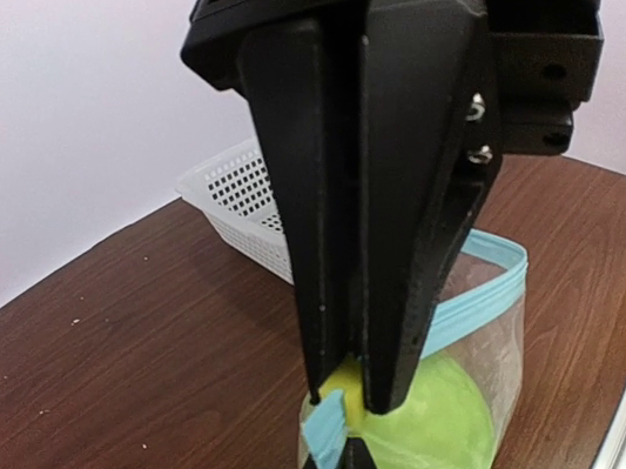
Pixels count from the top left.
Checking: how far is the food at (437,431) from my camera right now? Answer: 10.1 cm, roughly.
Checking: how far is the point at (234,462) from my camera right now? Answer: 27.2 cm, roughly.
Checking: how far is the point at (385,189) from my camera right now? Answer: 6.3 cm, roughly.
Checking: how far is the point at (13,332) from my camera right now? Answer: 45.2 cm, roughly.
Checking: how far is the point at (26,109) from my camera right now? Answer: 49.0 cm, roughly.
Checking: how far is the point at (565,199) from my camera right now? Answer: 48.3 cm, roughly.
